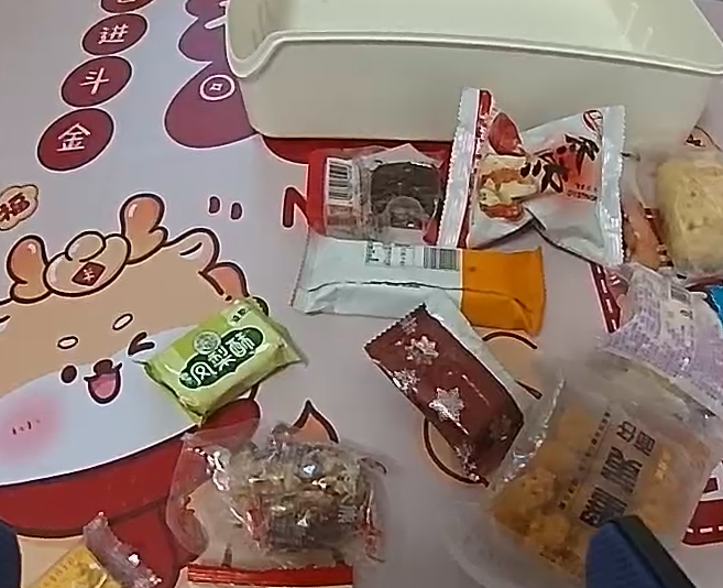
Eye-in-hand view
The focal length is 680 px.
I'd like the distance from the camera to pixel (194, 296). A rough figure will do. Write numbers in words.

Three hundred fifty-four millimetres.

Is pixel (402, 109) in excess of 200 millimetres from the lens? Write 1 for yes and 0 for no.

1

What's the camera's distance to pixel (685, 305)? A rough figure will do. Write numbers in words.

Three hundred ten millimetres.

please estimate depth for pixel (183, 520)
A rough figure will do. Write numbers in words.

Two hundred eighty-three millimetres.

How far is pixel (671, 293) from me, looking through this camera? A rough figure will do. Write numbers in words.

Three hundred fifteen millimetres.

